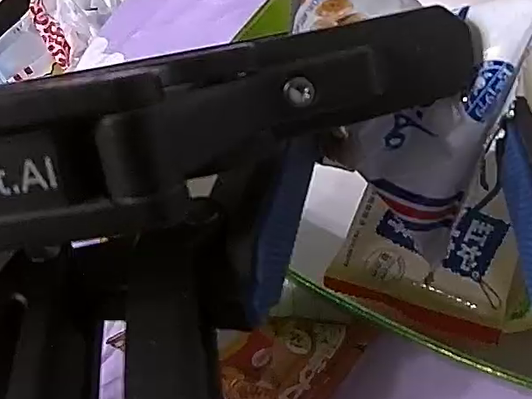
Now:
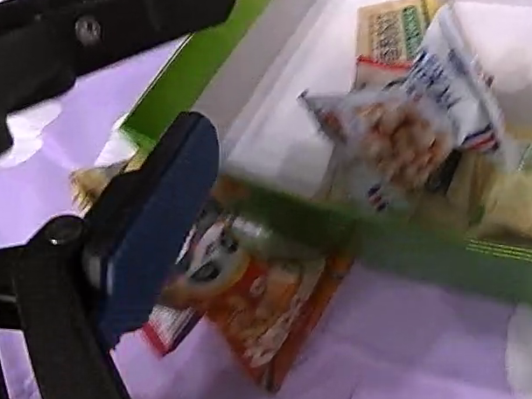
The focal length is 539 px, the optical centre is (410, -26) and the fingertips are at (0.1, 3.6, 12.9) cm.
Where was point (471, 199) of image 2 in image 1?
[511, 290]
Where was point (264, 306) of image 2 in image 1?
[268, 378]
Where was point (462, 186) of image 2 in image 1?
[501, 274]
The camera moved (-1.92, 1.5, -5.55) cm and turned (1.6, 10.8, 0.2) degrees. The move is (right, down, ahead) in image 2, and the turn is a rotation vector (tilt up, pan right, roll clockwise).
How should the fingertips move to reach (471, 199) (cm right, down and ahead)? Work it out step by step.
In image 1: (511, 290)
Lens distortion: too large to triangulate
Depth by eye ≈ 21.9 cm
Right of the camera ≈ 2.7 cm
Down from the camera ≈ 9.8 cm
From the fingertips = (right, down, depth) − fingertips = (2.7, 9.8, 21.9) − (0.1, 3.6, 12.9) = (2.6, 6.2, 9.0) cm
Would the fingertips close on that exact spot? no
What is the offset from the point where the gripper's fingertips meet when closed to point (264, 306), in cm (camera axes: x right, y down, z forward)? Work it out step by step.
In image 1: (268, 378)
Lens distortion: too large to triangulate
Depth by eye ≈ 19.8 cm
Right of the camera ≈ -6.4 cm
Down from the camera ≈ 14.6 cm
From the fingertips = (right, down, depth) − fingertips = (-6.4, 14.6, 19.8) − (0.1, 3.6, 12.9) = (-6.5, 11.0, 6.9) cm
Would the fingertips close on that exact spot? no
